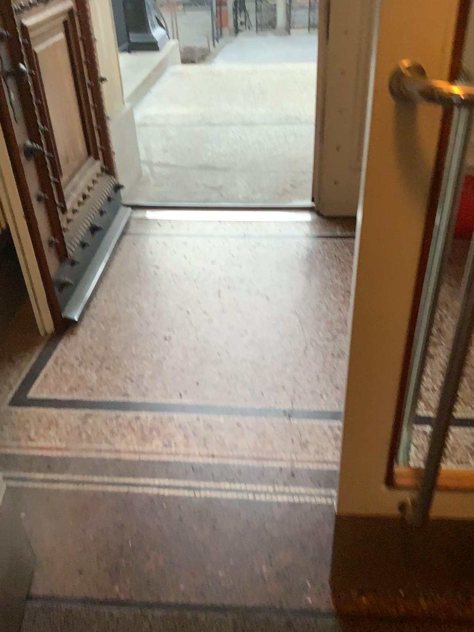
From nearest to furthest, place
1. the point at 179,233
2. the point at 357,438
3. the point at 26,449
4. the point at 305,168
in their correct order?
the point at 357,438, the point at 26,449, the point at 179,233, the point at 305,168

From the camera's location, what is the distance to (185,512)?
1.70 meters

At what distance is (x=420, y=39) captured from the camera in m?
0.77

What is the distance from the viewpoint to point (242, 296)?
264 cm

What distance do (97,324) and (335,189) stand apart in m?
1.58

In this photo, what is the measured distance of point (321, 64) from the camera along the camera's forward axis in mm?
3083

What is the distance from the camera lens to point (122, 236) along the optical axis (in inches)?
126

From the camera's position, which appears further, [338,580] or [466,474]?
[338,580]

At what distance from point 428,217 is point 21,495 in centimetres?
145

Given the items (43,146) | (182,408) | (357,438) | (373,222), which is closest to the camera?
(373,222)

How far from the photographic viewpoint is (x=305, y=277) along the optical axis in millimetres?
2753

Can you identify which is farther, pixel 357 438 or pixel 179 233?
pixel 179 233

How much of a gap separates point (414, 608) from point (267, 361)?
1029 millimetres

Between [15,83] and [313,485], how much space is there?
1720 mm

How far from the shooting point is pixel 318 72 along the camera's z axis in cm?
312

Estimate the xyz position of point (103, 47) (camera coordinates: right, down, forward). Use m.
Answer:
(-0.79, -1.59, 3.45)

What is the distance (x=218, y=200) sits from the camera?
3.56 m

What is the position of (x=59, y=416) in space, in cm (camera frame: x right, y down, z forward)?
(-62, 35, 204)

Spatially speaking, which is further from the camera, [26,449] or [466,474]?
[26,449]

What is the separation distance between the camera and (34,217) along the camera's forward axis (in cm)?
231

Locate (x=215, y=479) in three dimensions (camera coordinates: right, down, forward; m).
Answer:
(-0.07, 0.51, 1.80)

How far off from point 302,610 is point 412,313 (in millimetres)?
852

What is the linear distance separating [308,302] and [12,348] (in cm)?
126
